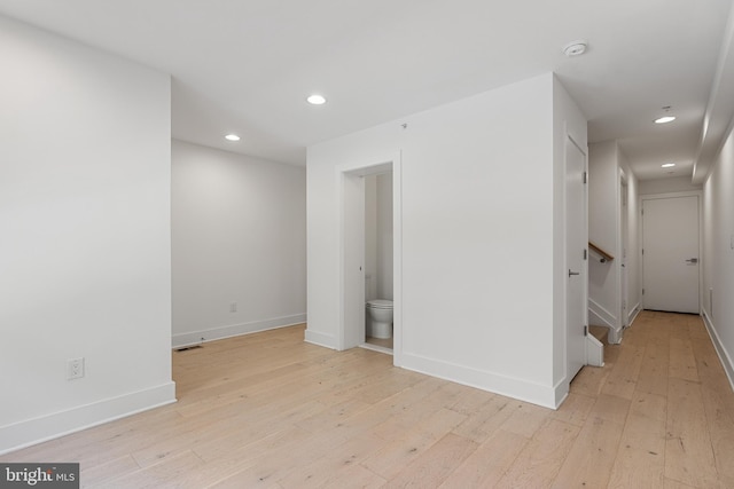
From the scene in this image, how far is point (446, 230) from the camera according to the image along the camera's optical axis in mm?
3074

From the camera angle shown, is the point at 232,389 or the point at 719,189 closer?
the point at 232,389

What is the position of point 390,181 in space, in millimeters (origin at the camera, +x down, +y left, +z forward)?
(-871, -325, 5023)

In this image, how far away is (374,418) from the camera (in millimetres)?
2350

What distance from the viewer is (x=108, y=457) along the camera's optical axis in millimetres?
1902

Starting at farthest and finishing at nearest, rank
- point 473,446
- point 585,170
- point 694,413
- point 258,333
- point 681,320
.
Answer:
point 681,320, point 258,333, point 585,170, point 694,413, point 473,446

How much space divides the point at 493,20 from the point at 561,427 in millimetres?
2398

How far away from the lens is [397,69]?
2.51 metres

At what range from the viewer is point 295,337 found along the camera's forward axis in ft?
14.9

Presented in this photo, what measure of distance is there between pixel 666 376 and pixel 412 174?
2.80 metres

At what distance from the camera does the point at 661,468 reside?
1.80 metres

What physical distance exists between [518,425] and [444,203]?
172 centimetres

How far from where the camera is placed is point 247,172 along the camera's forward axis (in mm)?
4863

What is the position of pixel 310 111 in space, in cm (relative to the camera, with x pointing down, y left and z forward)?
(-120, 51, 329)

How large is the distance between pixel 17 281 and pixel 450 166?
116 inches

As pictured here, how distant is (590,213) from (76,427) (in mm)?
5065

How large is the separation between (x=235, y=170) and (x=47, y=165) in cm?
269

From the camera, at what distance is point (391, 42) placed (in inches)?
85.8

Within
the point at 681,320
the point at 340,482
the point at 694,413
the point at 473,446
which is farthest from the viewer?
the point at 681,320

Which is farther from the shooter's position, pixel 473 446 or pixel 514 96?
pixel 514 96

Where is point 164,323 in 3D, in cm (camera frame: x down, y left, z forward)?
(56, 143, 258)

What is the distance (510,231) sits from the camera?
2.72 metres

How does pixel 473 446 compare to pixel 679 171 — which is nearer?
pixel 473 446
